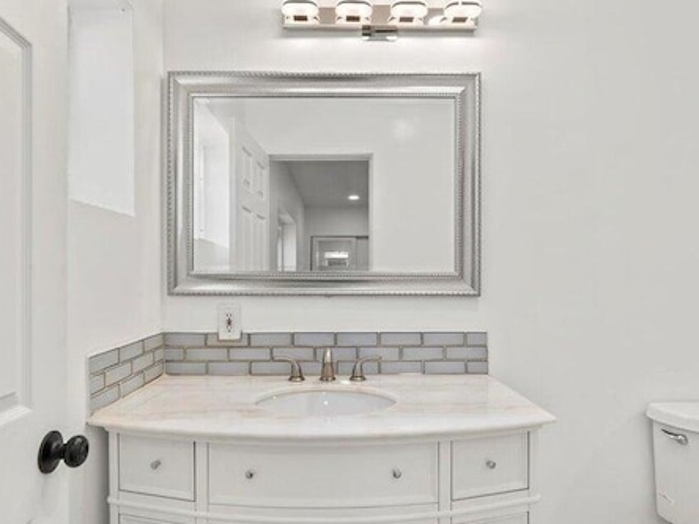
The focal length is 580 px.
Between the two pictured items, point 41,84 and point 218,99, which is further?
point 218,99

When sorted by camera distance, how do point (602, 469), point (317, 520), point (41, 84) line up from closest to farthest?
point (41, 84) → point (317, 520) → point (602, 469)

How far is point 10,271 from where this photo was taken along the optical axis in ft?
2.66

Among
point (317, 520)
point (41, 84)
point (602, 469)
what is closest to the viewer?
point (41, 84)

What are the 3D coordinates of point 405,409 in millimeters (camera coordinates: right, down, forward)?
(148, 394, 1521)

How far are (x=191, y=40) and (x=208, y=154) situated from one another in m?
0.40

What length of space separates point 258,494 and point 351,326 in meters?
0.78

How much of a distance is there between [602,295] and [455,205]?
0.59 meters

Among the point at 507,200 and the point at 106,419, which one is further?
the point at 507,200

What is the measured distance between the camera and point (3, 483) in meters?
0.78

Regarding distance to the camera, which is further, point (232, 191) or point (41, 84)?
point (232, 191)

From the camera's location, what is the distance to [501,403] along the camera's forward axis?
5.17ft

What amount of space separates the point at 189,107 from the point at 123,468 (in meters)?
1.21

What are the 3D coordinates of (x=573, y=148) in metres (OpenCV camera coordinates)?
(0.77, -0.39, 2.01)

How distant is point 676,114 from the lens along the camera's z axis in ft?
6.59

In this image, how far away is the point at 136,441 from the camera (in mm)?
1398

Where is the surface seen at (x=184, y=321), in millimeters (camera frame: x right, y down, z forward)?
(-575, 210, 1993)

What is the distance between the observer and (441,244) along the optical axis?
2.00m

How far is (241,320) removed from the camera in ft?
6.53

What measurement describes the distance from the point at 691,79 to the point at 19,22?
204 cm

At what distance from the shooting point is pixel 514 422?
1.41 meters

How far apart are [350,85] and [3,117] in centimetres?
136

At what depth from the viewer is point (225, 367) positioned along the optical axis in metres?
1.98
